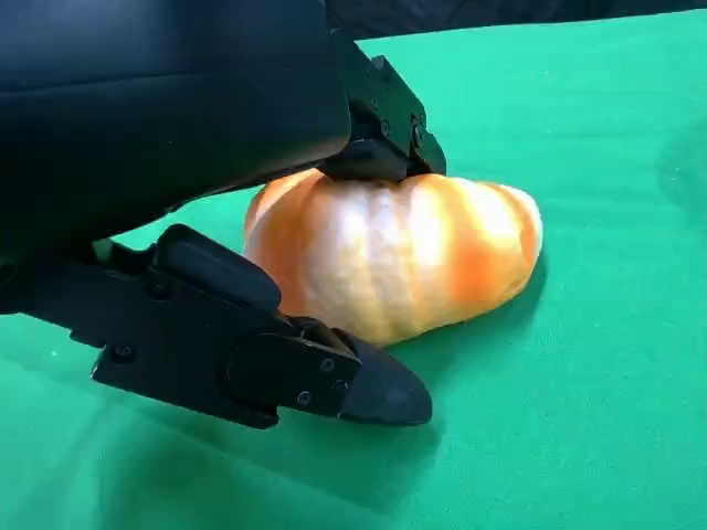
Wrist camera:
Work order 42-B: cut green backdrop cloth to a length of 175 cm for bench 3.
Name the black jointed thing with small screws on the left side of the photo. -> A robot gripper
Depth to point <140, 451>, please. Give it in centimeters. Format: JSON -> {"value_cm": 13.0}
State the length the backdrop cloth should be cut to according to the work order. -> 175 cm
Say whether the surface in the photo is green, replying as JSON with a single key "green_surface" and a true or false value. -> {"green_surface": true}
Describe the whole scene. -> A black robotic gripper reaches in from the left, with its fingers on either side of a rounded orange-and-white object that looks like a bread roll or a soft toy of one. The object rests on a green cloth, and a dark area is visible along the top edge.
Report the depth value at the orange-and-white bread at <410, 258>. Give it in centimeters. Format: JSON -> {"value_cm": 12.1}
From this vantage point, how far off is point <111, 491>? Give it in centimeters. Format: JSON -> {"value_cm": 12.2}
